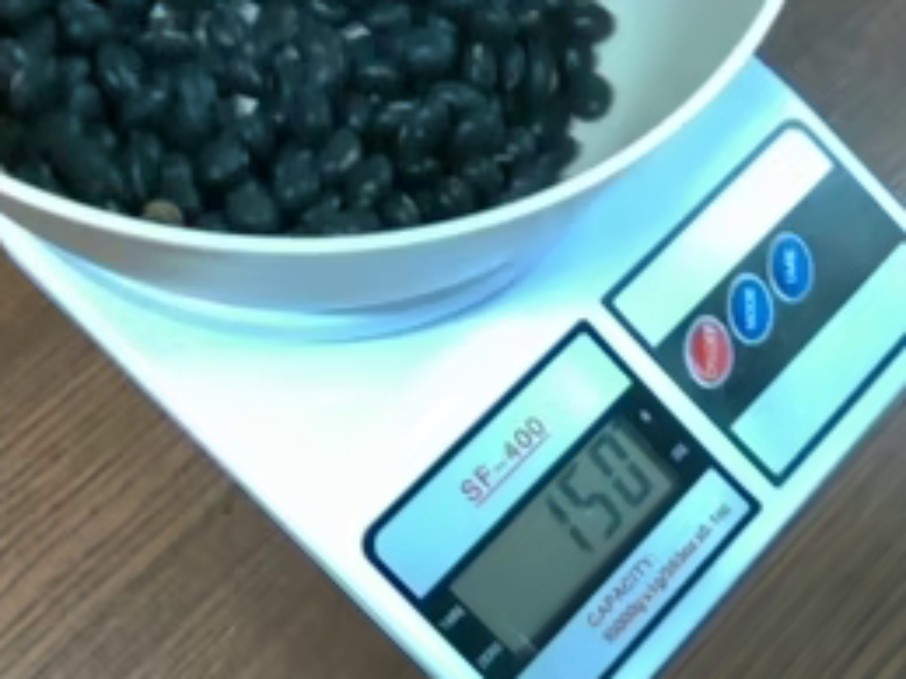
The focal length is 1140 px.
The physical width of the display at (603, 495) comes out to 2cm.
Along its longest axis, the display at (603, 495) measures 5cm.
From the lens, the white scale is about 23cm away.
